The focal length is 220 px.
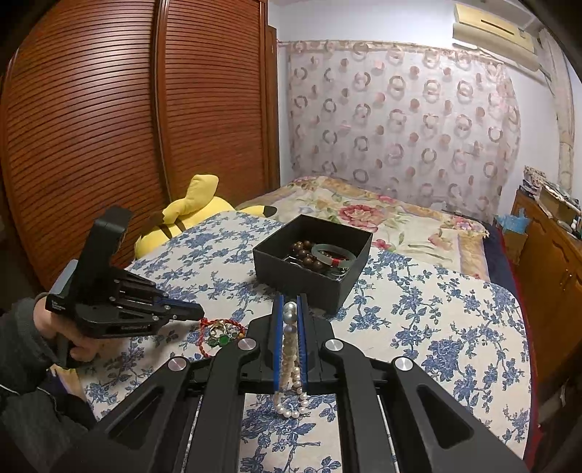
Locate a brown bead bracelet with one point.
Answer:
(305, 254)

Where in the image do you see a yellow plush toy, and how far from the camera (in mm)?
(189, 218), 708 mm

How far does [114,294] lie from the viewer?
169mm

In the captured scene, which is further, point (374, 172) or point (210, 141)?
point (374, 172)

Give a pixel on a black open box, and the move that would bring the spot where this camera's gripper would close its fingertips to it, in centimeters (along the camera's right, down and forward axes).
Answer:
[309,276], offset (2.2, -0.1, 12.7)

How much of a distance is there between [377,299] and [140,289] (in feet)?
0.982

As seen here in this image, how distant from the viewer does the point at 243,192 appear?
129.4cm

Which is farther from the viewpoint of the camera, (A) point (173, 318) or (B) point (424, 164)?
(B) point (424, 164)

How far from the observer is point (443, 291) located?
11.09 inches

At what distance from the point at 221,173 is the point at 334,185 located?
0.743 m

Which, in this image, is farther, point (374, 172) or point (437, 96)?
point (374, 172)

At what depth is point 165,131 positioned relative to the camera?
735 mm

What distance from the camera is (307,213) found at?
114.4 cm

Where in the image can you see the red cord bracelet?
(204,349)

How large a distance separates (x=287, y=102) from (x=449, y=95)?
161.2 cm

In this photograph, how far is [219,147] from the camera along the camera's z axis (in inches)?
40.73

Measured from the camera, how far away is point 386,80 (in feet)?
4.727

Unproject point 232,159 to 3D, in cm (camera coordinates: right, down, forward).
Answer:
(-31.3, -47.4, 113.9)

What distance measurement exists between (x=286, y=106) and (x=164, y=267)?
2264mm

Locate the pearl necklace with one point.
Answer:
(290, 364)

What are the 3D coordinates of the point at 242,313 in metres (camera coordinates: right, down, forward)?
(-0.061, 0.088, 0.275)

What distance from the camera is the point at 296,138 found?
2.184 metres

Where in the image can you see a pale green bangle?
(333,254)
